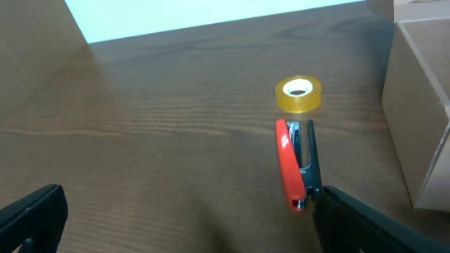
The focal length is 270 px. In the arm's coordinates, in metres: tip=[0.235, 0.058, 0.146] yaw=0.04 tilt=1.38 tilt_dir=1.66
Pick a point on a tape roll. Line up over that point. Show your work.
Tape roll: at (297, 94)
Where the gripper would land: below the image
Error right in the image: about 0.109 m
Error up in the image: about 0.228 m
Image right, in the arm's axes = (cos(yaw), sin(yaw)) = (cos(0.04), sin(0.04)) = (0.999, 0.040)
Image up, in the arm's axes = (-sin(yaw), cos(yaw)) = (-0.040, 0.999)
Move = error right * image right + error up * image up = 0.109 * (0.999, 0.040) + 0.228 * (-0.040, 0.999) = (0.100, 0.232) m
Target = tip + move = (0.235, 0.058) + (0.100, 0.232) = (0.335, 0.290) m
Length of the move = sqrt(0.100^2 + 0.232^2) = 0.253 m
Lined up before the move (within 0.02 m)? 0.253 >= 0.02, so no
